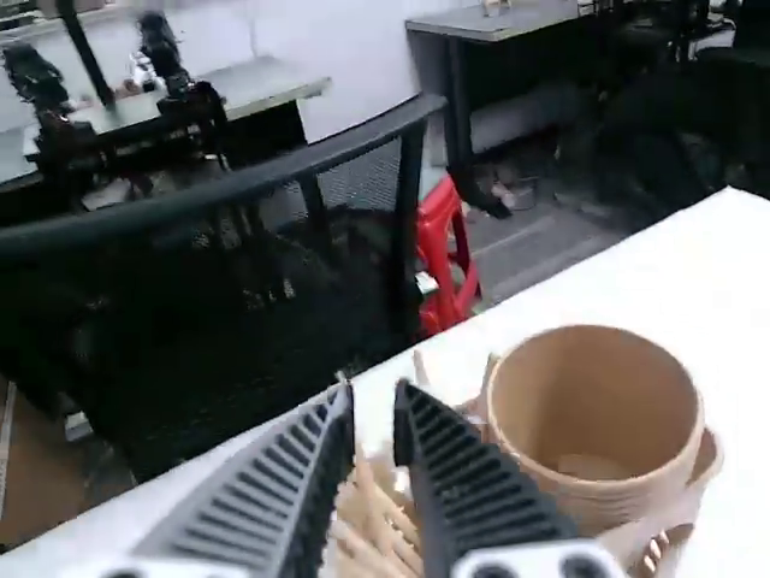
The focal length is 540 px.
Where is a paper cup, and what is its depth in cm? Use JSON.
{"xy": [597, 412], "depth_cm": 24.4}
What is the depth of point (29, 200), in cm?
127.0
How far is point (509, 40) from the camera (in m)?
2.13
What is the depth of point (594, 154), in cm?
216.2
